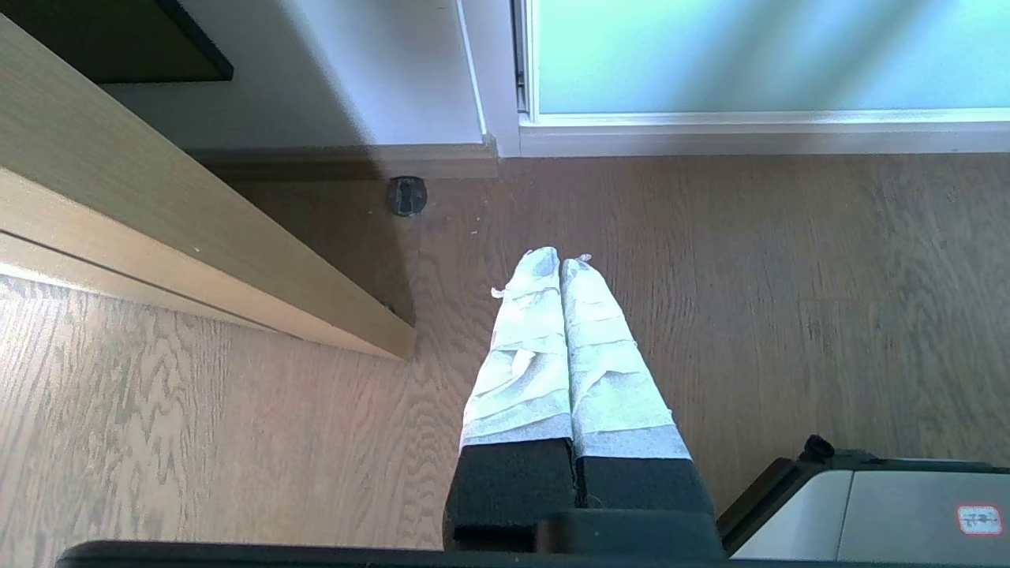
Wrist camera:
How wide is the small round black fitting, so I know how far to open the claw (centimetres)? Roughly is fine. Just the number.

6

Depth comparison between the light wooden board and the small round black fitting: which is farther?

small round black fitting

